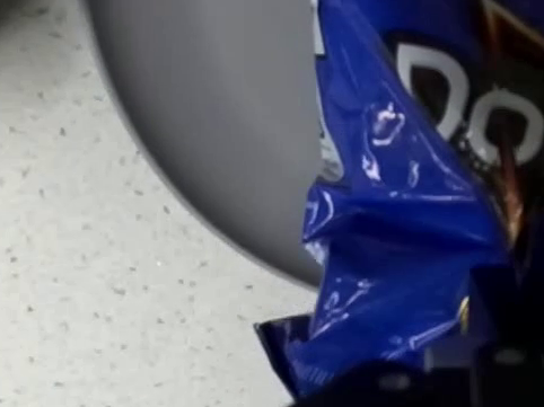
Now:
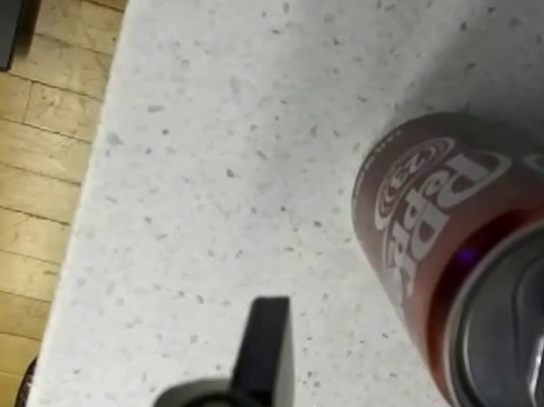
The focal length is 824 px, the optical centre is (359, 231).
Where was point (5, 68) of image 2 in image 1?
out of view
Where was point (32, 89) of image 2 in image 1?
out of view
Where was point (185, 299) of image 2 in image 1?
out of view
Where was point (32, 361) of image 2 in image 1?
out of view
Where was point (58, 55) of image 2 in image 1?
out of view
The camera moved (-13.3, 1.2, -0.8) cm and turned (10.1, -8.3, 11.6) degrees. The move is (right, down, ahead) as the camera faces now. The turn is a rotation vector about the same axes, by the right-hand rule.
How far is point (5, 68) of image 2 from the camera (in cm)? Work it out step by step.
In image 1: out of view, so can't triangulate
Depth by eye ~ 96.6 cm
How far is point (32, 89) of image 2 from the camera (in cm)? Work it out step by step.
In image 1: out of view, so can't triangulate
Depth by eye ~ 105.2 cm
